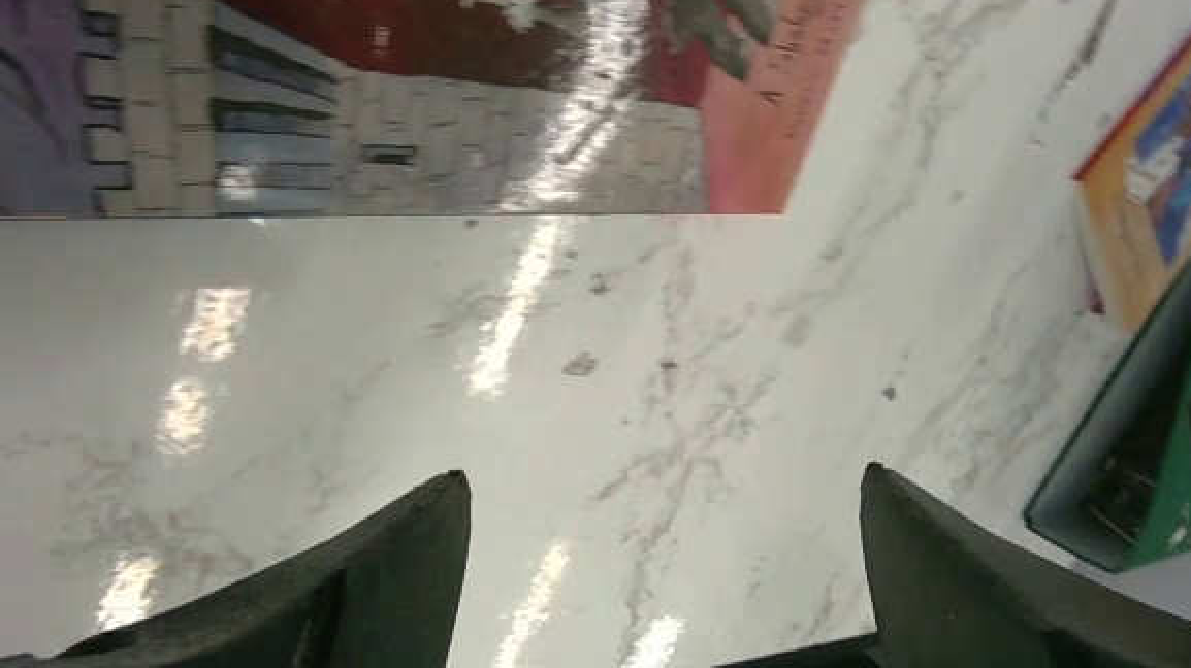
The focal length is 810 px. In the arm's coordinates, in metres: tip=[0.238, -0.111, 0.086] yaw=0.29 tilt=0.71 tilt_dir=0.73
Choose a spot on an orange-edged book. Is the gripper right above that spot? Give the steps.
Orange-edged book: pixel (1159, 186)
Going straight down, the gripper lands at: (469, 326)
Gap right in the picture: about 0.363 m
Gap up in the picture: about -0.042 m (measured parallel to the ground, though from here the point appears above the landing spot)
Picture right, in the arm's axes = (cos(yaw), sin(yaw)) = (cos(0.29), sin(0.29)) = (0.958, 0.286)
Picture up, in the arm's axes = (-sin(yaw), cos(yaw)) = (-0.286, 0.958)
Move = gap right * picture right + gap up * picture up = 0.363 * (0.958, 0.286) + (-0.042) * (-0.286, 0.958) = (0.360, 0.064) m
Target = tip + move = (0.238, -0.111) + (0.360, 0.064) = (0.598, -0.047) m
Distance to move = sqrt(0.360^2 + 0.064^2) = 0.366 m
Lined up (within 0.02 m)? 0.366 >= 0.02, so no
